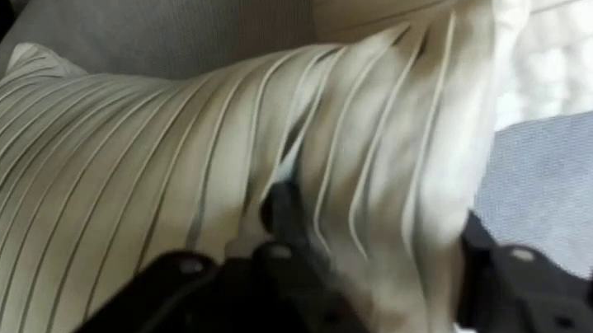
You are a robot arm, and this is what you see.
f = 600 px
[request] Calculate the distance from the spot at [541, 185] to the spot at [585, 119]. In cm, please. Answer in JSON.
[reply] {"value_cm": 3.5}
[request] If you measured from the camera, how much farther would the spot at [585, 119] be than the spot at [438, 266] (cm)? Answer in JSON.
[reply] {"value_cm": 13.5}
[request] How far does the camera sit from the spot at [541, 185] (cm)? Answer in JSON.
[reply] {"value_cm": 28.5}
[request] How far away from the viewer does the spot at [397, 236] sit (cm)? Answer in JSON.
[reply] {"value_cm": 14.9}
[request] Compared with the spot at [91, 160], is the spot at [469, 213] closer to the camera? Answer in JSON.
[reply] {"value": true}
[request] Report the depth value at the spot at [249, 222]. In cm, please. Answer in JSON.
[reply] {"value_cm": 16.4}
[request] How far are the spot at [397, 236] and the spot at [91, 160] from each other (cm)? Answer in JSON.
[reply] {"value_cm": 11.2}
